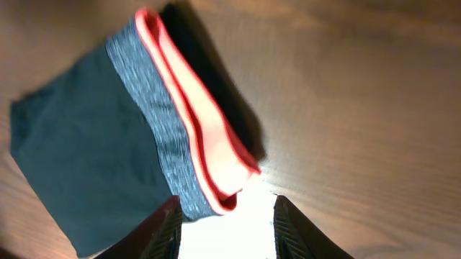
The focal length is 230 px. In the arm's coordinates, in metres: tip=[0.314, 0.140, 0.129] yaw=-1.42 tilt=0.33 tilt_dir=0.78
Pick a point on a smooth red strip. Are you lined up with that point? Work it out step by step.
Smooth red strip: at (225, 162)
Spot straight below the gripper: (256, 141)
Error right in the picture ~ -0.023 m
Error up in the picture ~ -0.012 m
Picture right, in the arm's axes = (cos(yaw), sin(yaw)) = (cos(-1.42), sin(-1.42)) = (0.150, -0.989)
Picture up, in the arm's axes = (-sin(yaw), cos(yaw)) = (0.989, 0.150)
Move = error right * picture right + error up * picture up = -0.023 * (0.150, -0.989) + (-0.012) * (0.989, 0.150) = (-0.015, 0.021) m
New position = tip + move = (0.314, 0.140) + (-0.015, 0.021) = (0.299, 0.161) m
Length of the move = sqrt((-0.015)**2 + 0.021**2) = 0.026 m
Lined up (within 0.02 m)? 0.026 >= 0.02, so no
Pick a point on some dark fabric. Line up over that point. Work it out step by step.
Dark fabric: at (83, 148)
Spot straight below the gripper: (256, 141)
Error right in the picture ~ -0.182 m
Error up in the picture ~ -0.014 m
Picture right, in the arm's axes = (cos(yaw), sin(yaw)) = (cos(-1.42), sin(-1.42)) = (0.150, -0.989)
Picture up, in the arm's axes = (-sin(yaw), cos(yaw)) = (0.989, 0.150)
Move = error right * picture right + error up * picture up = -0.182 * (0.150, -0.989) + (-0.014) * (0.989, 0.150) = (-0.041, 0.178) m
New position = tip + move = (0.314, 0.140) + (-0.041, 0.178) = (0.273, 0.318) m
Length of the move = sqrt((-0.041)**2 + 0.178**2) = 0.183 m
Lined up before moving (within 0.02 m)? 0.183 >= 0.02, so no
